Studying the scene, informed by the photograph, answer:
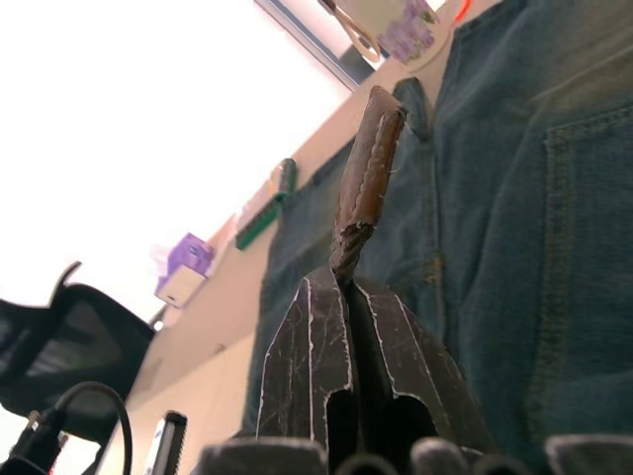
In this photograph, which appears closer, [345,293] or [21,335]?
[345,293]

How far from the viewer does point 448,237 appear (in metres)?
0.264

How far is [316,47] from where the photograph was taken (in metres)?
0.804

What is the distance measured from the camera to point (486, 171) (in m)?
0.267

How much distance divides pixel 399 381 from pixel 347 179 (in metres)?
0.050

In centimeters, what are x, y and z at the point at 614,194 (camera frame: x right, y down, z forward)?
(15.0, -2.1, 19.5)

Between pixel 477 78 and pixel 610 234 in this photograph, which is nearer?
pixel 610 234

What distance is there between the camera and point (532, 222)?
219 mm

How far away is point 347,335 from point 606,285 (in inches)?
6.63

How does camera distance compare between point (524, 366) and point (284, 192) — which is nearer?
point (524, 366)

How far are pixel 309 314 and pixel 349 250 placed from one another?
0.073 feet

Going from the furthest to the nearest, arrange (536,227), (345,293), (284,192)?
(284,192) → (536,227) → (345,293)

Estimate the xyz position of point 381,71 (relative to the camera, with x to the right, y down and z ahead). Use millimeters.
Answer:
(89, -239, 558)

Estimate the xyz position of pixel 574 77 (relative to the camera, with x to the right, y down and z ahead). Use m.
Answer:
(0.168, -0.105, 0.253)

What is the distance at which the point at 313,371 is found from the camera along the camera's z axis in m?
0.059

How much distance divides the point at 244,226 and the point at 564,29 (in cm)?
50.5

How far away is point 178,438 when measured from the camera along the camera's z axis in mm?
196

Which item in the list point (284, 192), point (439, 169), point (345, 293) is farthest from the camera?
point (284, 192)

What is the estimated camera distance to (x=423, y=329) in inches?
2.84

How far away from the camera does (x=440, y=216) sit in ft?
0.924

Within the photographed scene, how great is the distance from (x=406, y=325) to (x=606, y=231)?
173mm

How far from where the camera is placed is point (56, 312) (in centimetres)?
94.1

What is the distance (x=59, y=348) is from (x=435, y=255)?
1055 millimetres
